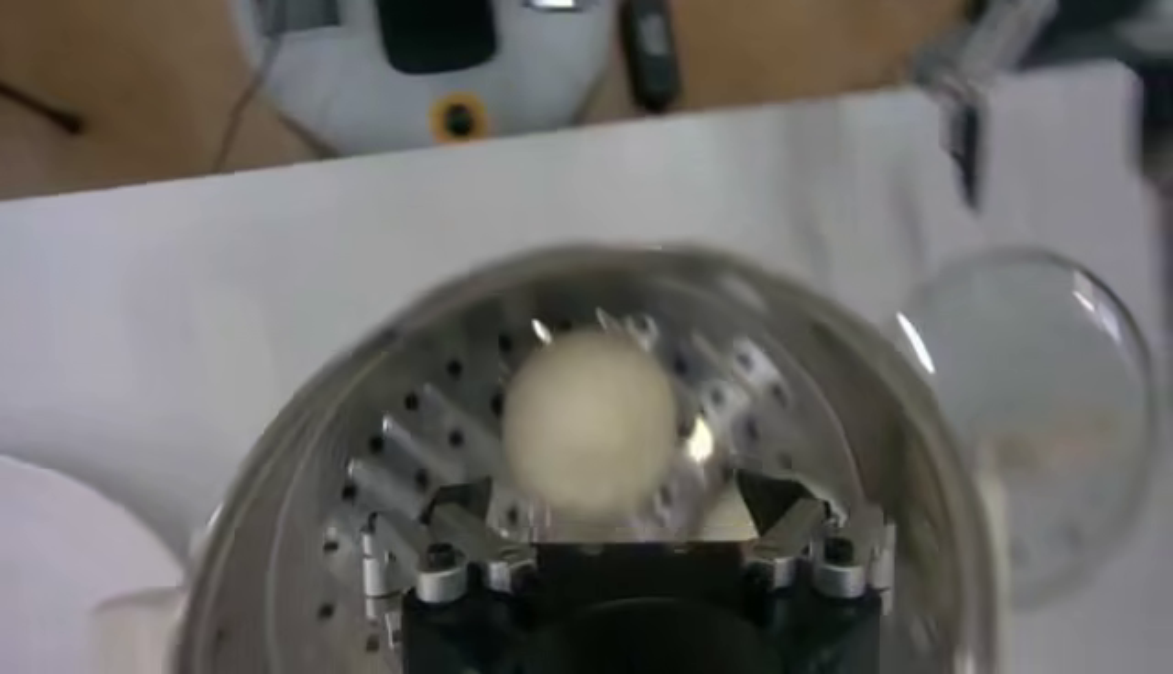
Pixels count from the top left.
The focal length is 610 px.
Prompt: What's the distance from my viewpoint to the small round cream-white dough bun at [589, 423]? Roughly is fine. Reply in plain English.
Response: Close to 23 cm.

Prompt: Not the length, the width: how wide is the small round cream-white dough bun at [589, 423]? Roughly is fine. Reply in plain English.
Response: It's about 7 cm across.

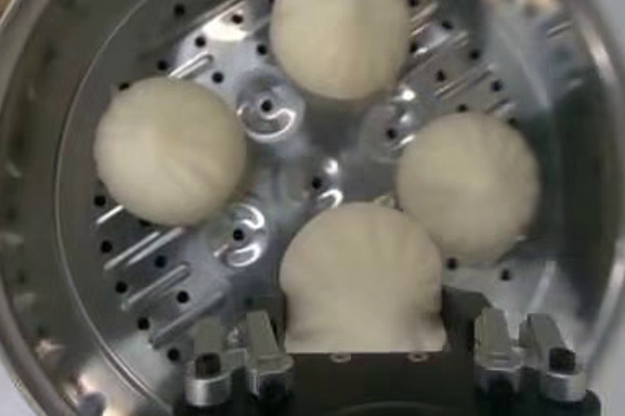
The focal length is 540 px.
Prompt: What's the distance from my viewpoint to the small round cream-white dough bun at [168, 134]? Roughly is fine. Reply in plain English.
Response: Close to 25 cm.

